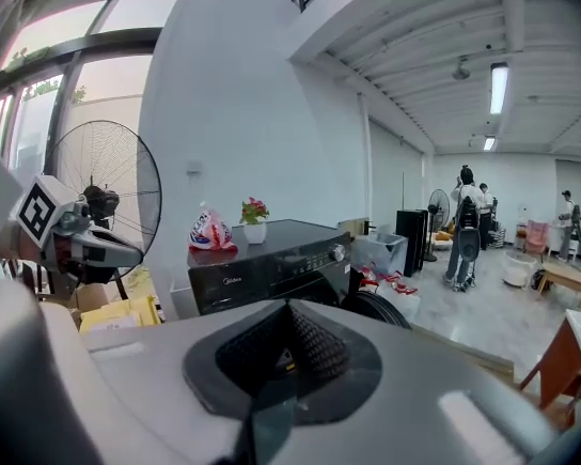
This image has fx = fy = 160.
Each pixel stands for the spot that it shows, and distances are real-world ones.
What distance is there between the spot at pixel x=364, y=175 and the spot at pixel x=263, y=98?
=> Measured in 3D, the distance from the spot at pixel x=364, y=175 to the spot at pixel x=263, y=98 is 1.45 m.
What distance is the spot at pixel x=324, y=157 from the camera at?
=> Measured from the camera, the spot at pixel x=324, y=157 is 1.44 m away.
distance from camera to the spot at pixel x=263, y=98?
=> The camera is separated from the spot at pixel x=263, y=98 by 1.03 m.
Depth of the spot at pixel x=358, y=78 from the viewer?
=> In camera coordinates, the spot at pixel x=358, y=78 has a depth of 1.43 m.
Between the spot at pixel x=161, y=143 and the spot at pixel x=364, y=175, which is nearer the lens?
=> Between the spot at pixel x=364, y=175 and the spot at pixel x=161, y=143, the one more in the foreground is the spot at pixel x=161, y=143.
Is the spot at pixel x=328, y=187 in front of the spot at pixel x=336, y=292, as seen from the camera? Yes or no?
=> no
